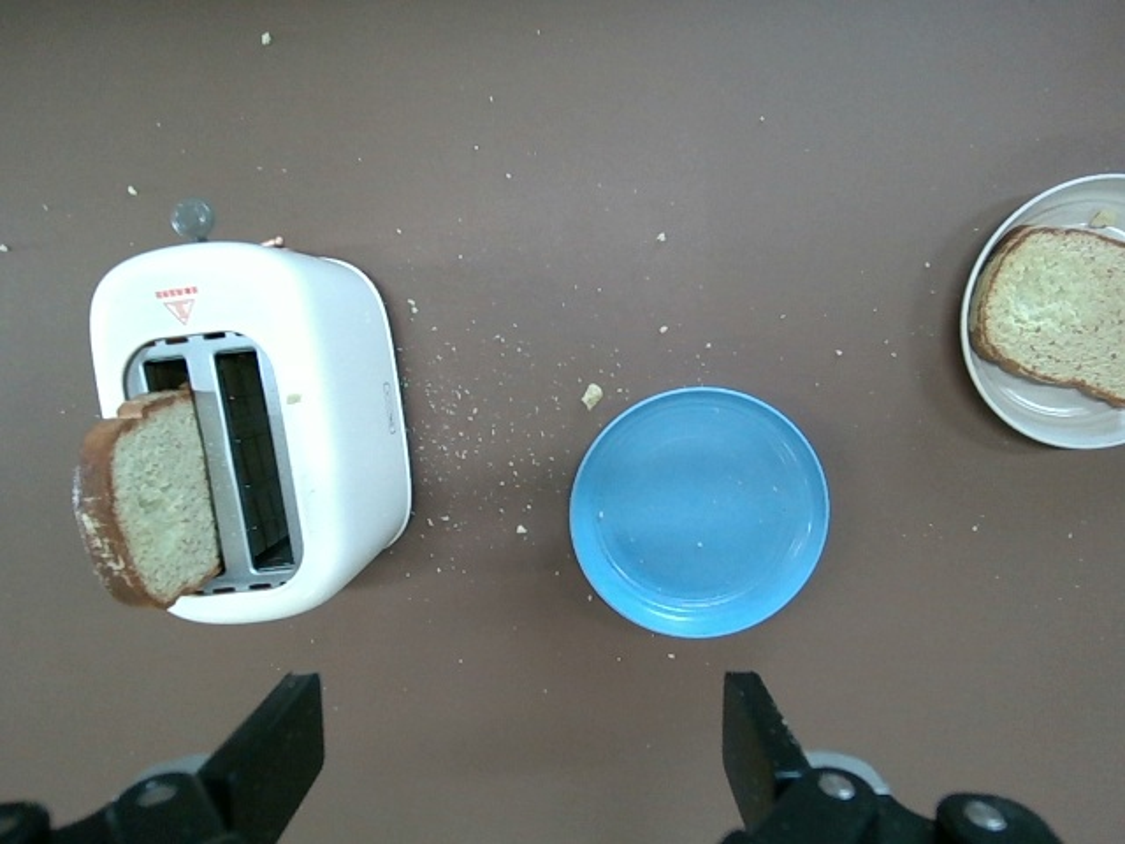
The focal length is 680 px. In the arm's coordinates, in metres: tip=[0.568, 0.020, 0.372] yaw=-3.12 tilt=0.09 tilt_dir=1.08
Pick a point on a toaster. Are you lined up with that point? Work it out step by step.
Toaster: pixel (334, 352)
Where the gripper would land: (576, 428)
Error right in the picture ~ -0.139 m
Error up in the picture ~ 0.069 m
Picture right, in the arm's axes = (cos(yaw), sin(yaw)) = (cos(-3.12), sin(-3.12)) = (-1.000, -0.022)
Picture up, in the arm's axes = (-sin(yaw), cos(yaw)) = (0.022, -1.000)
Move = error right * picture right + error up * picture up = -0.139 * (-1.000, -0.022) + 0.069 * (0.022, -1.000) = (0.141, -0.066) m
New position = tip + move = (0.568, 0.020) + (0.141, -0.066) = (0.709, -0.046) m
Distance to move = sqrt(0.141**2 + (-0.066)**2) = 0.156 m
Lined up (within 0.02 m)? 0.156 >= 0.02, so no
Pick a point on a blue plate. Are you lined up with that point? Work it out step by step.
Blue plate: pixel (700, 510)
Where the gripper would land: (576, 428)
Error right in the picture ~ 0.098 m
Error up in the picture ~ -0.066 m
Picture right, in the arm's axes = (cos(yaw), sin(yaw)) = (cos(-3.12), sin(-3.12)) = (-1.000, -0.022)
Picture up, in the arm's axes = (-sin(yaw), cos(yaw)) = (0.022, -1.000)
Move = error right * picture right + error up * picture up = 0.098 * (-1.000, -0.022) + (-0.066) * (0.022, -1.000) = (-0.099, 0.064) m
New position = tip + move = (0.568, 0.020) + (-0.099, 0.064) = (0.469, 0.084) m
Distance to move = sqrt((-0.099)**2 + 0.064**2) = 0.118 m
Lined up (within 0.02 m)? 0.118 >= 0.02, so no
